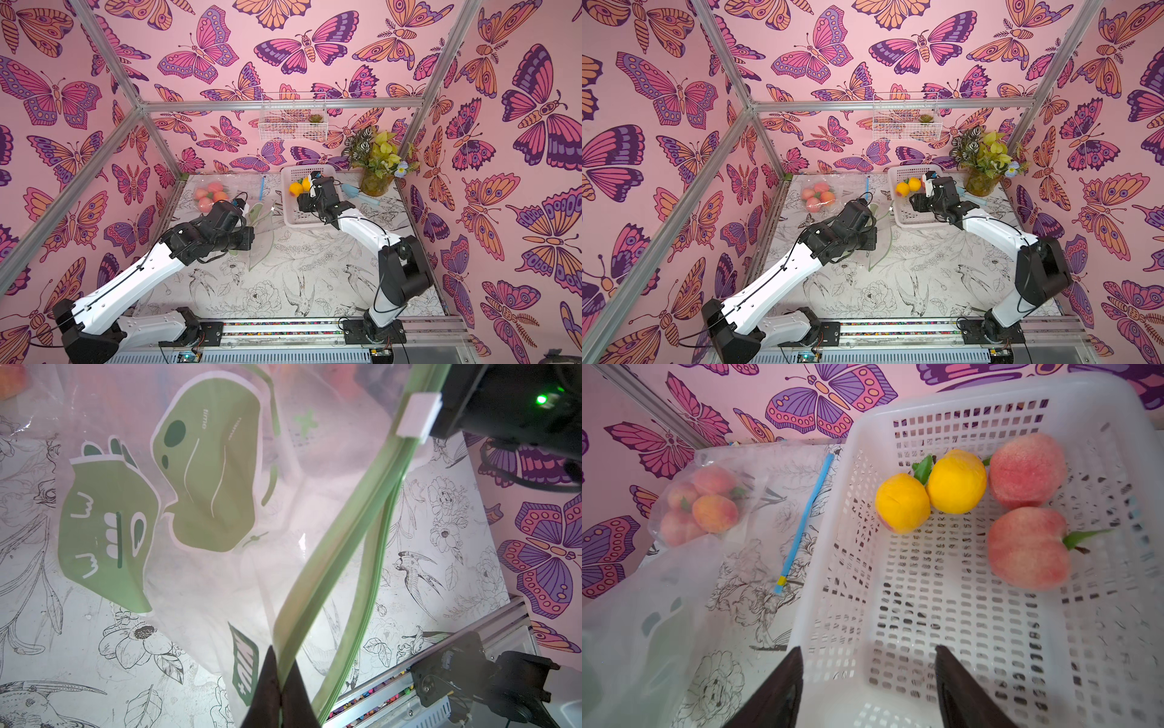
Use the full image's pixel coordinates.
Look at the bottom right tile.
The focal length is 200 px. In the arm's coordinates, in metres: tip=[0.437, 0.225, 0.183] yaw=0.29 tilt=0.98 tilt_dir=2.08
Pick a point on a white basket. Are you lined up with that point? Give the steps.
White basket: pixel (944, 600)
Going straight down, the gripper lands at: (912, 658)
Gap right in the picture ≈ 0.044 m
Gap up in the picture ≈ 0.059 m
Picture right, in the arm's axes = (cos(yaw), sin(yaw)) = (cos(0.29), sin(0.29)) = (0.958, 0.286)
Picture up, in the arm's axes = (-sin(yaw), cos(yaw)) = (-0.286, 0.958)
Move = gap right × picture right + gap up × picture up = 0.044 × (0.958, 0.286) + 0.059 × (-0.286, 0.958) = (0.025, 0.069) m
New position = tip + move = (0.437, 0.225) + (0.025, 0.069) = (0.462, 0.294) m
Length of the move = √(0.025² + 0.069²) = 0.073 m
Lined up (within 0.02 m)? 0.073 ≥ 0.02, so no
